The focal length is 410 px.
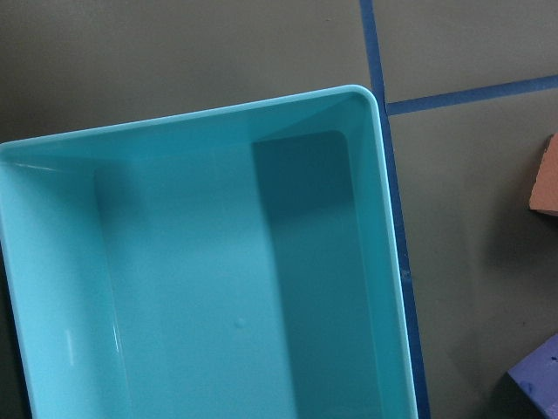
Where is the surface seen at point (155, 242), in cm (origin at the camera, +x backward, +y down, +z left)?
(-35.0, 2.6, 10.7)

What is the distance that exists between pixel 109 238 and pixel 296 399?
0.697 ft

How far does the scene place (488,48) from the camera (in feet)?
1.042

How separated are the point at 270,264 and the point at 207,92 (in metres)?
0.153

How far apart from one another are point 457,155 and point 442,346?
0.156 m

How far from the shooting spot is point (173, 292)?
13.83 inches

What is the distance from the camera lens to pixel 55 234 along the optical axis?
0.301 m

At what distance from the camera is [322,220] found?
336 millimetres

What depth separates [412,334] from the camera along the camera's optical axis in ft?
1.104

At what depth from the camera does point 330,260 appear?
1.108 feet

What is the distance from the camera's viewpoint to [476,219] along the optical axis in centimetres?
32.6

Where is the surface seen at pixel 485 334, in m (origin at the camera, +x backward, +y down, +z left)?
(-0.331, 0.100, -0.168)

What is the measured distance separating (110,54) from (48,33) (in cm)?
6.0

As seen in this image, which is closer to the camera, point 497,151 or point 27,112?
point 497,151

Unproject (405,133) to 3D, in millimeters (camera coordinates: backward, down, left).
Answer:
(-327, -63, -102)

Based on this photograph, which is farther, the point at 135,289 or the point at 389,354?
the point at 135,289

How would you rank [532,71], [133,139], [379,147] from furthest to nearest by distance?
[532,71] → [133,139] → [379,147]

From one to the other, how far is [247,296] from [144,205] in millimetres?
118

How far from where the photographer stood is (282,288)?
343mm

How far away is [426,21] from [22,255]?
34.3 cm

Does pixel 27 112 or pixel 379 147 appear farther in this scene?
pixel 27 112

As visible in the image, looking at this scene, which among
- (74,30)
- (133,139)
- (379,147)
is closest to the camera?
(379,147)

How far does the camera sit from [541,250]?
1.059ft
